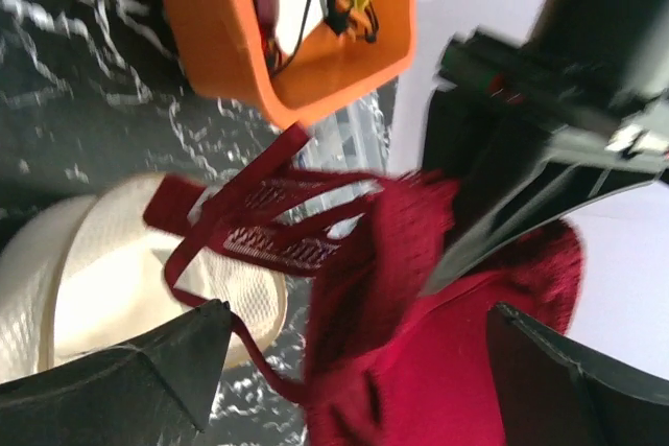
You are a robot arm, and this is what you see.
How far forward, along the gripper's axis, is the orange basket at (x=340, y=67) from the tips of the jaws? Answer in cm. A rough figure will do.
43 cm
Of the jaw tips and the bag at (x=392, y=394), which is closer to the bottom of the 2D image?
the bag at (x=392, y=394)
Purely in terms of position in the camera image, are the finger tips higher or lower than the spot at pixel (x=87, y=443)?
higher
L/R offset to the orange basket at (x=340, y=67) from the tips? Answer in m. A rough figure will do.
left: 0.03 m
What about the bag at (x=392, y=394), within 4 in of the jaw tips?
yes
